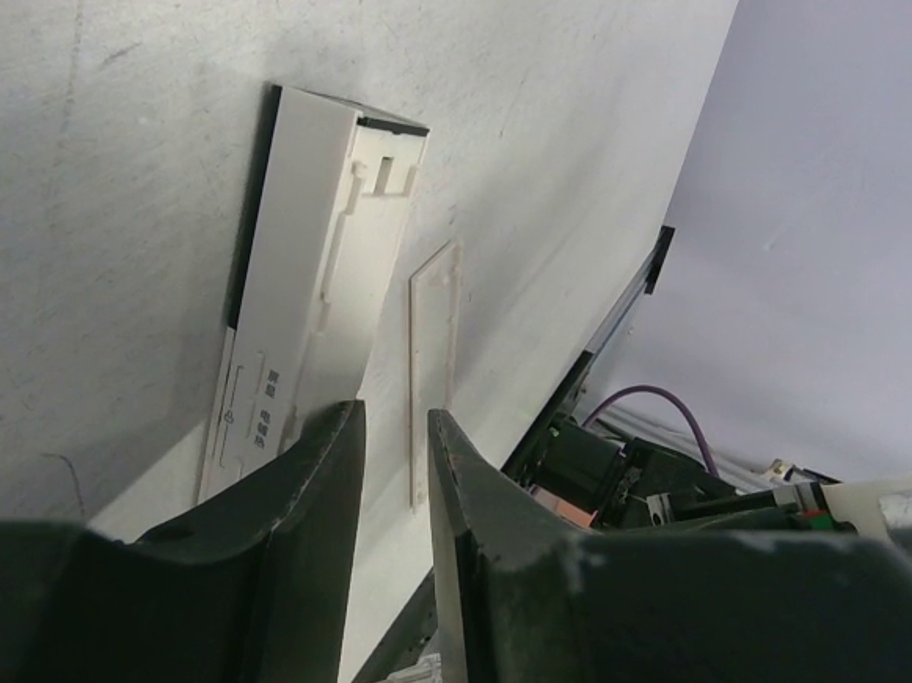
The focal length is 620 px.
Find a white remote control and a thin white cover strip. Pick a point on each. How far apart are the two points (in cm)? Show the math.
White remote control: pixel (314, 300), depth ≈ 12.3 cm
Thin white cover strip: pixel (435, 365), depth ≈ 25.2 cm
Difference across the image ≈ 3.3 cm
Depth difference = 25.2 − 12.3 = 12.9 cm
Total distance = √(difference across the image² + depth difference²) = √(3.3² + 12.9²) = 13.3 cm
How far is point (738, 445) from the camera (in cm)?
79.8
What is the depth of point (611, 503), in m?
0.48
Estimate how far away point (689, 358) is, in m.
0.76
